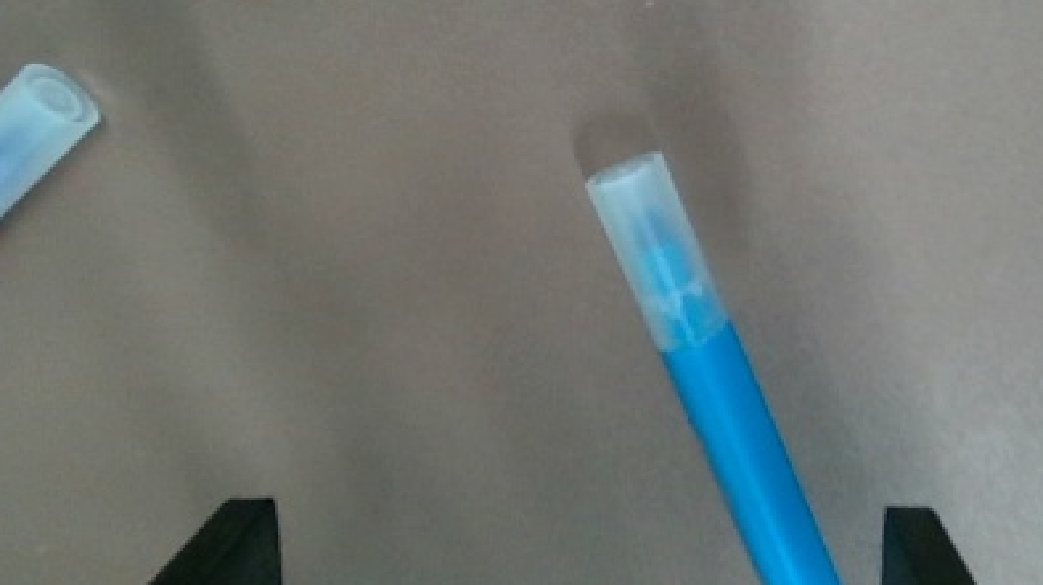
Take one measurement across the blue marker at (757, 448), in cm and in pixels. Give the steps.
Physical size ≈ 1.5 cm
Edge pixels: (714, 468), (782, 438)
Size in the image = √((782 − 714)² + (468 − 438)²) = 74 px
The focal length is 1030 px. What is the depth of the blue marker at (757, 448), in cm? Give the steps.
Distance from the camera = focal length × physical size / size in the image = 1030 × 1.5 / 74 = 20.9 cm
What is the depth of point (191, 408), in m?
0.212
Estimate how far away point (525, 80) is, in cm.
19.4
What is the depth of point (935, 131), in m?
0.195
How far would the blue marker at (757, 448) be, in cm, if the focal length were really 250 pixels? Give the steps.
Distance from the camera = focal length × physical size / size in the image = 250 × 1.5 / 74 = 5.1 cm
